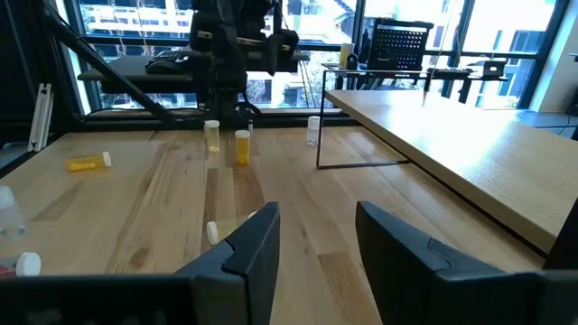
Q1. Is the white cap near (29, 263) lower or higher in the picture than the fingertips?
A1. lower

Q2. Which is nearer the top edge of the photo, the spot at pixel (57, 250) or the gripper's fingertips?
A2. the gripper's fingertips

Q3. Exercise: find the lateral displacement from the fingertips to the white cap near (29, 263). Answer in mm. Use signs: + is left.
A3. 270

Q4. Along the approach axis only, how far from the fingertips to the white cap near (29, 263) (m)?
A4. 0.133

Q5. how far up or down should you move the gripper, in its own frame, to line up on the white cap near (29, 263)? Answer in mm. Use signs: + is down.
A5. 135

